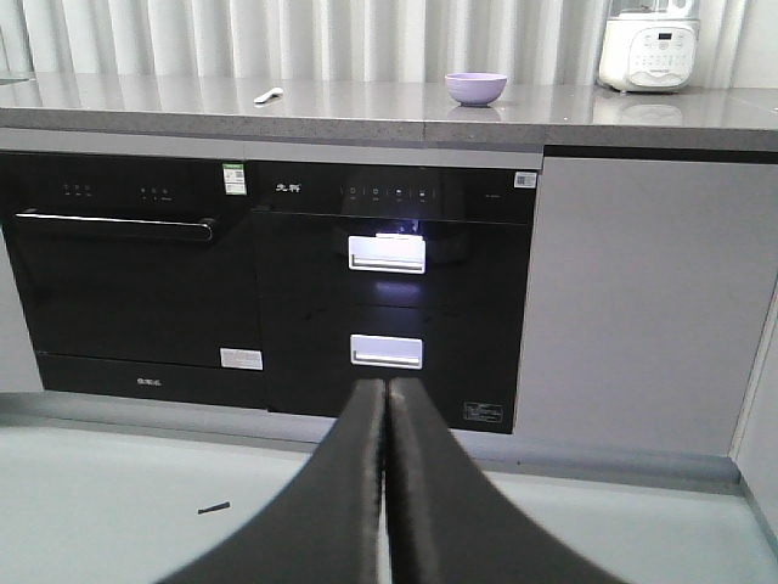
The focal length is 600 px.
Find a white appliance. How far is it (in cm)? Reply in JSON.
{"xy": [649, 43], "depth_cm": 140.2}
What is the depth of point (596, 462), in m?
1.416
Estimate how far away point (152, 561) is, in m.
1.218
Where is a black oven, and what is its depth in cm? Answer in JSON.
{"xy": [130, 250], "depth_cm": 134.8}
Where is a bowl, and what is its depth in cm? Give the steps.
Position in the image: (468, 88)
Edge pixels: (447, 89), (502, 89)
Size in the image = 502 - 447 = 55 px
True size ≈ 11.3 cm
Depth = focal length × true size / size in the image = 600 × 11.3 / 55 = 123.3 cm
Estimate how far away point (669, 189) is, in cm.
112.3
